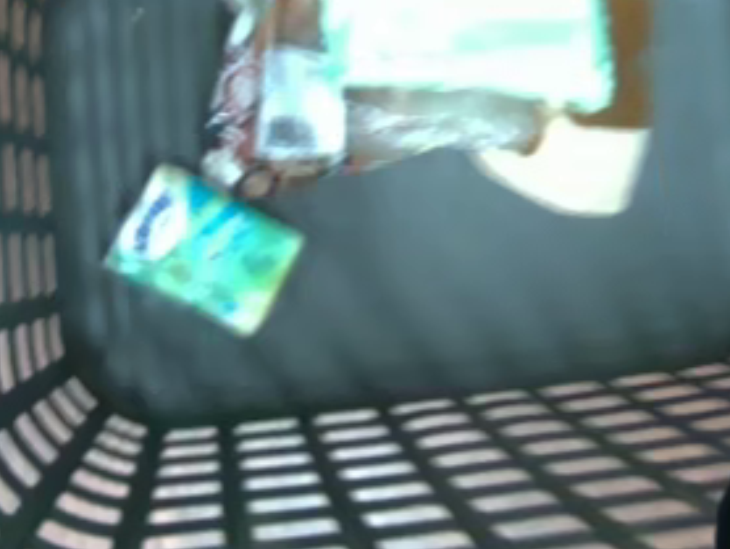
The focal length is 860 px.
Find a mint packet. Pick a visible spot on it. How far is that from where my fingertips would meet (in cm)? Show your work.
Where the fingertips would meet: pixel (311, 490), depth ≈ 9.5 cm
Mint packet: pixel (203, 250), depth ≈ 38.1 cm
Ahead = object depth - fingertip depth = 38.1 - 9.5 = 28.6 cm
Right of the fingertips ≈ -5.1 cm
Down from the fingertips ≈ -0.6 cm
Total distance = sqrt(ahead^2 + right^2 + down^2) = sqrt(28.6^2 + (-5.1)^2 + (-0.6)^2) = 29.1 cm
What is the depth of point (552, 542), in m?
0.25
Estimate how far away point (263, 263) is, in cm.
38.5
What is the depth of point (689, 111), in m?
0.45
